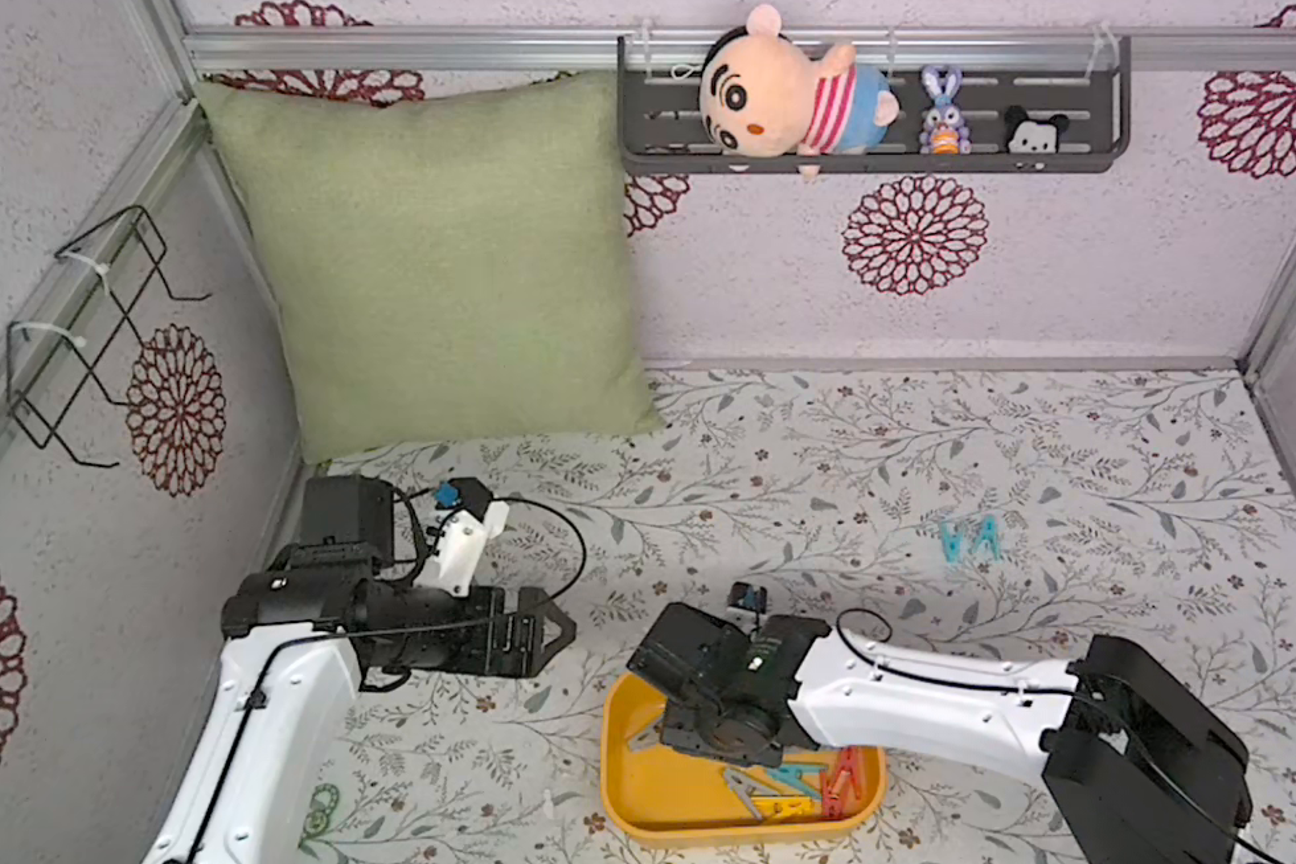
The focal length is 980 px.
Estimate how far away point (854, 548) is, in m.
1.068
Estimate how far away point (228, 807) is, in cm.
45.8
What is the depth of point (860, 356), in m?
1.291
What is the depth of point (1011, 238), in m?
1.159
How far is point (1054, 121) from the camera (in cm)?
94.8
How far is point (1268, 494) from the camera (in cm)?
111.9
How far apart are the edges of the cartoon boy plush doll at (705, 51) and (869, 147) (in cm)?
17.0
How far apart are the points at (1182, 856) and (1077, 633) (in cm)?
53.0
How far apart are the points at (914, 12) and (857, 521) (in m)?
0.522
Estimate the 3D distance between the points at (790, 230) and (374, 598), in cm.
70.4
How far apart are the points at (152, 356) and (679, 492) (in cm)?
53.9
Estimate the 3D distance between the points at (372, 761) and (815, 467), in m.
0.556
